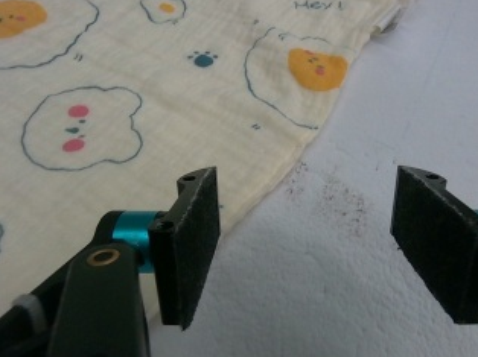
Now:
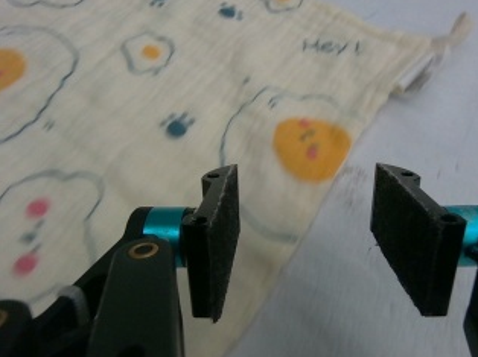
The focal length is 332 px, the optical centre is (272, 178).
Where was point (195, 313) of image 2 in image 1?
on the gripper
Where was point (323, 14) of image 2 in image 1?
out of view
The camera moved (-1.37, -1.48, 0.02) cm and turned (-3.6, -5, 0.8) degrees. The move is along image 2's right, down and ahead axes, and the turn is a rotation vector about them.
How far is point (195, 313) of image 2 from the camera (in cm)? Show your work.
Same point in image 1: it moves with the camera, so can't triangulate
Estimated depth ≈ 7.5 cm
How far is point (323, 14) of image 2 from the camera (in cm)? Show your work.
Same point in image 1: out of view, so can't triangulate
Estimated depth ≈ 20.3 cm
